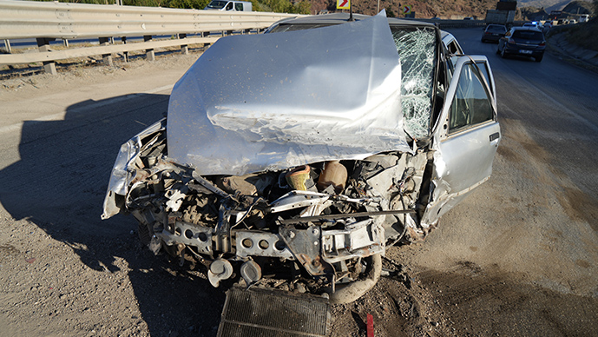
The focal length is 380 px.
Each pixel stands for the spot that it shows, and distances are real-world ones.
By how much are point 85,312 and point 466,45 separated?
26374mm

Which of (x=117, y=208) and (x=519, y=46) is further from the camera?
(x=519, y=46)

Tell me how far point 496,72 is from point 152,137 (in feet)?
48.7

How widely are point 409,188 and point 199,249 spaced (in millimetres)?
1805

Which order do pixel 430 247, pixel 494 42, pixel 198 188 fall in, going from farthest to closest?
pixel 494 42, pixel 430 247, pixel 198 188

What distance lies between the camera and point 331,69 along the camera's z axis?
3.37 meters

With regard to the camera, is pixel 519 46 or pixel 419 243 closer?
pixel 419 243

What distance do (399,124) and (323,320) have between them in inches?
66.2

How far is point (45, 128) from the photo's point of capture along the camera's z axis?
558 centimetres

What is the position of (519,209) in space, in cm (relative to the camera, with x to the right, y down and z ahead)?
(275, 52, 470)

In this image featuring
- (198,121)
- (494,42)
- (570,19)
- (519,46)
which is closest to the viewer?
(198,121)

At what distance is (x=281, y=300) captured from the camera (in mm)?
2627

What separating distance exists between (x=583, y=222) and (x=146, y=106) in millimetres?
7001

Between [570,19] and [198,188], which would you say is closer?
[198,188]

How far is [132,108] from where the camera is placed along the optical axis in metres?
6.91

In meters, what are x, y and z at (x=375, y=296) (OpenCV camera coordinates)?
(0.63, 1.06, 3.10)

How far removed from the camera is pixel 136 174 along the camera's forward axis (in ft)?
9.16

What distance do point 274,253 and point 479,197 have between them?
3.52 metres

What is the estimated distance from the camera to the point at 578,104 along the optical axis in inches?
408

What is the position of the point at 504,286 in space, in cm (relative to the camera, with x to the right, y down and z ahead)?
(186, 106, 339)

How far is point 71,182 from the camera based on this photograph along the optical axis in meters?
4.34

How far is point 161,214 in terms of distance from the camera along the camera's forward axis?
276 cm

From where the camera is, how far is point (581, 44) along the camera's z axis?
89.0 ft
